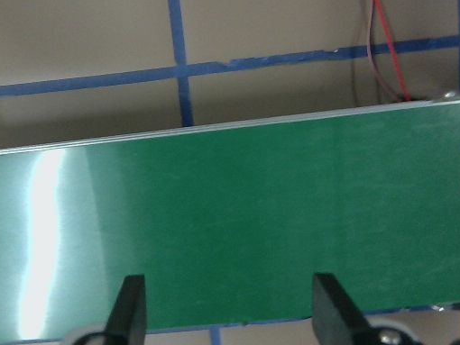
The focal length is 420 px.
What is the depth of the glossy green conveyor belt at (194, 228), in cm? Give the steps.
Physical size ~ 14.4 cm
Edges: (186, 134), (204, 324)
Size in pixels = sqrt((204 - 186)**2 + (324 - 134)**2) = 191 px
Depth = focal length * physical size / size in pixels = 420 * 14.4 / 191 = 31.7 cm
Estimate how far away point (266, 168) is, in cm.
29.6
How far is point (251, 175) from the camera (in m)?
0.297
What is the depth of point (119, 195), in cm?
30.3
